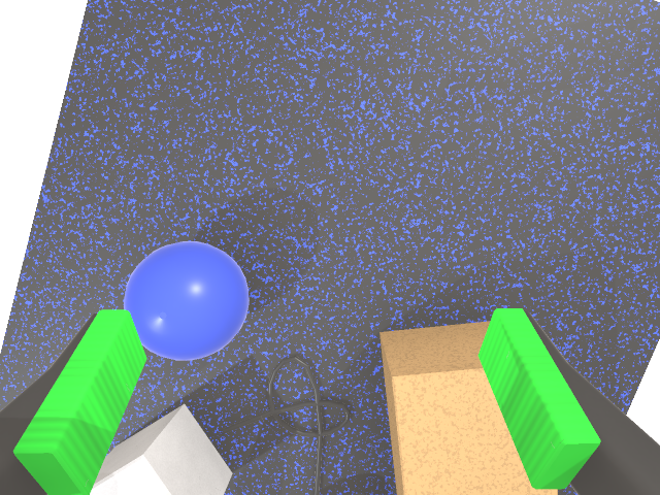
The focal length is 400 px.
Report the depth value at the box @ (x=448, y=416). 163 mm
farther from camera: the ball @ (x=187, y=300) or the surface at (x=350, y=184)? the surface at (x=350, y=184)
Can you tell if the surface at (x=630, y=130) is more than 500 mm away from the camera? no
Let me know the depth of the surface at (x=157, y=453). 190 mm
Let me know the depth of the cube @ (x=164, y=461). 191 mm
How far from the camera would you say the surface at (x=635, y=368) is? 219 mm
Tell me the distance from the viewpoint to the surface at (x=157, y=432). 204 mm
